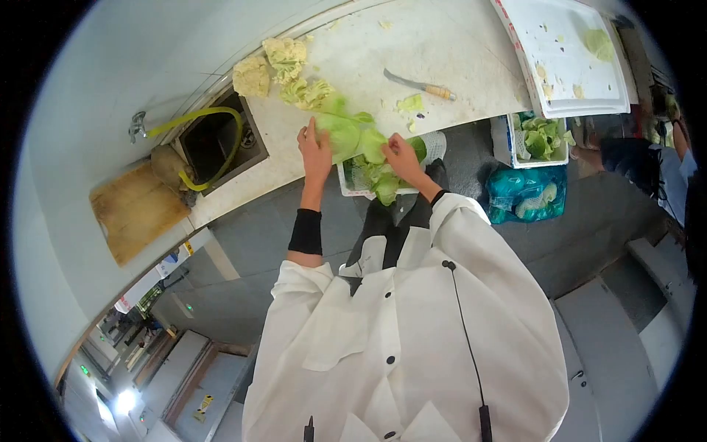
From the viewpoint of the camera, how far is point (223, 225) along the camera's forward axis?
169.4cm

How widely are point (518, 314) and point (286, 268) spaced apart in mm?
370

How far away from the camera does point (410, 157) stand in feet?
1.61

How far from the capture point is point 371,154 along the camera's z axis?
54.9 centimetres

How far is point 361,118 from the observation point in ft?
1.65

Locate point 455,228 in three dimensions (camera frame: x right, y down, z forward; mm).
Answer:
(177, 2, 383)

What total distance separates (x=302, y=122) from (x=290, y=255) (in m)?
0.39

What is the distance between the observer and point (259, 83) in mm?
517

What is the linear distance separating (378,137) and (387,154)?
49 millimetres

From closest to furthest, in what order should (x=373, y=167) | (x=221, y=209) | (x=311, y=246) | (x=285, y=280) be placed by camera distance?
(x=285, y=280), (x=311, y=246), (x=221, y=209), (x=373, y=167)

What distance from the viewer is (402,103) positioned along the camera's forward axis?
54.4 centimetres

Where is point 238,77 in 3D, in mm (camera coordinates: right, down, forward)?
(-340, -426, 472)

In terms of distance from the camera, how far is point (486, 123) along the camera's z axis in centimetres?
113.0

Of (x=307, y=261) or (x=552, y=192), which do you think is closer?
(x=307, y=261)

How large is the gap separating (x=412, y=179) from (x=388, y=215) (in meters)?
0.50

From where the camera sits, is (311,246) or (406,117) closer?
(311,246)

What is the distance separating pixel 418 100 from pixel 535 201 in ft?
4.05

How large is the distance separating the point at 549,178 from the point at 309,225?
154.1 cm

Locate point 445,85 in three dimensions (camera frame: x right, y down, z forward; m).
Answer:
(0.236, -0.383, 0.491)

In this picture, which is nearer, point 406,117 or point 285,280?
point 285,280

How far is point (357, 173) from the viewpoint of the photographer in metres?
1.13

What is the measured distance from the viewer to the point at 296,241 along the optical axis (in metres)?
0.45

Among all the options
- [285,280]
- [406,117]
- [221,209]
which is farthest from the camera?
[221,209]
